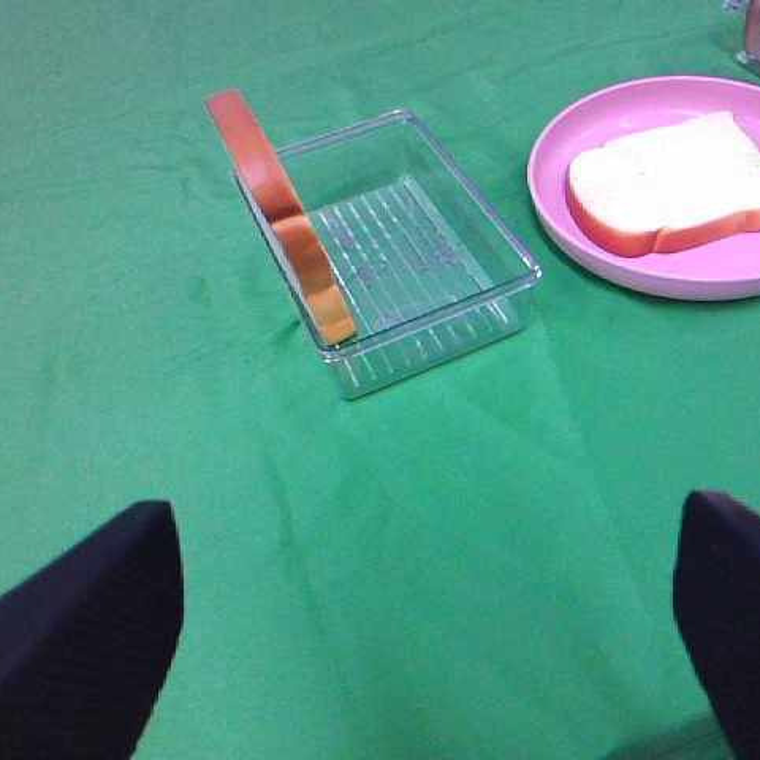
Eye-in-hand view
If the hand keeps moving straight where it points, how far until the fingertips are level with the bread slice located at (691, 182)?
A) 149.3 cm
B) 21.3 cm
C) 40.8 cm
D) 78.0 cm
C
What's the approach distance from the fingertips to the plate located at (743, 265)?
A) 36.7 cm
B) 80.4 cm
A
Align with the plate located at (743, 265): left or right?
A) left
B) right
B
In the approach direction, what's the distance between the fingertips and the tray located at (434, 276)?
A) 74.7 cm
B) 20.0 cm
C) 144.5 cm
D) 38.6 cm
D
